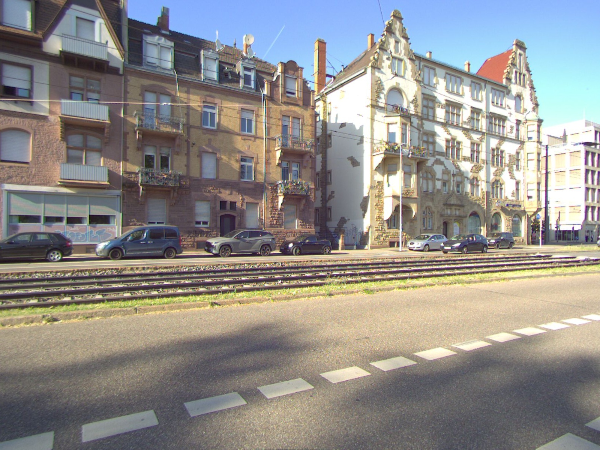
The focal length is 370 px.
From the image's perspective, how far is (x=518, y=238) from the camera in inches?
1857

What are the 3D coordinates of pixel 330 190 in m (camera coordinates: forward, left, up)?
(38.65, -3.21, 3.43)

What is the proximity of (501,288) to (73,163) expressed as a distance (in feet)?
73.6

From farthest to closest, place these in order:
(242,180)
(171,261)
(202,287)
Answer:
(242,180) → (171,261) → (202,287)

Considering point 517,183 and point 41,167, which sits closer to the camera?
point 41,167

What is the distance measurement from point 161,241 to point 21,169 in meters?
9.17

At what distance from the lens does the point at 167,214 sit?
2480cm

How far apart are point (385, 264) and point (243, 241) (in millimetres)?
9688

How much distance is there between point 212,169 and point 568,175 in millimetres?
84320

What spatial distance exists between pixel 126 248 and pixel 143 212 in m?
5.39

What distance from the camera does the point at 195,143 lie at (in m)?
25.9

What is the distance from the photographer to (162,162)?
29323 millimetres

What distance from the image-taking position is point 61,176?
21012 mm

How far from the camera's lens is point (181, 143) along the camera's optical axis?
25209 millimetres

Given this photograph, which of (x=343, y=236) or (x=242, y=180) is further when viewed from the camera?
(x=343, y=236)

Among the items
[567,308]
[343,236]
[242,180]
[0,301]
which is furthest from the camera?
[343,236]

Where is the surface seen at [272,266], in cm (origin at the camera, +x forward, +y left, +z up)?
(1500, 115, -162)

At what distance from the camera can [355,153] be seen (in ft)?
116

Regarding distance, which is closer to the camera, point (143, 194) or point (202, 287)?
point (202, 287)

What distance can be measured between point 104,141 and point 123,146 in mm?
1111

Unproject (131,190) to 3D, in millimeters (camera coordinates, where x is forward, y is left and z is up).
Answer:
(23599, 10931, 2128)

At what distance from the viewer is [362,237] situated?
34.3 meters

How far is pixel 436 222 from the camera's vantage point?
39.1 metres
